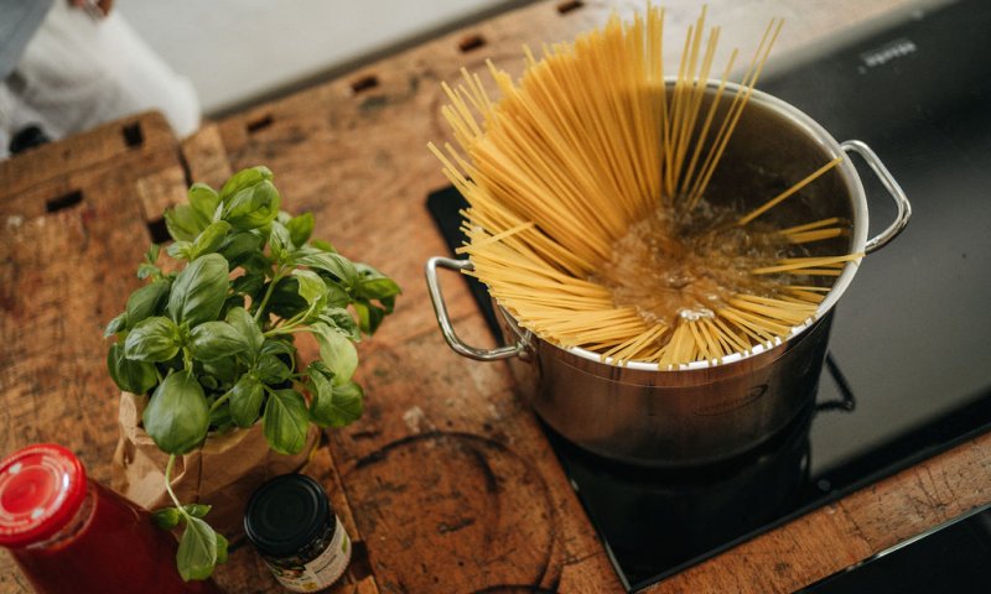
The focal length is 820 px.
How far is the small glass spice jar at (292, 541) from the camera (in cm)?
61.4
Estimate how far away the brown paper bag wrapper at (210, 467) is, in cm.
66.3
